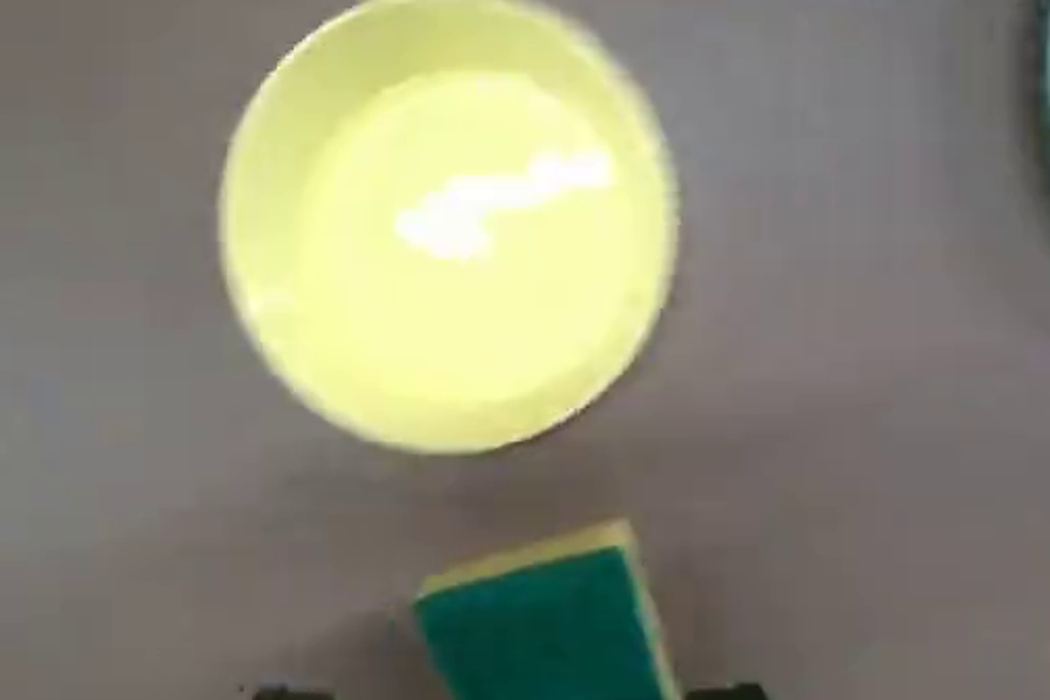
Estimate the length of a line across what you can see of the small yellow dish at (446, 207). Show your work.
Actual size ≈ 12.1 cm
Edges: (219, 219), (676, 219)
Size in pixels = 676 - 219 = 457 px
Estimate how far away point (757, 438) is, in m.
0.264
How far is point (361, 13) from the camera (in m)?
0.202
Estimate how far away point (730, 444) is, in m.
0.264
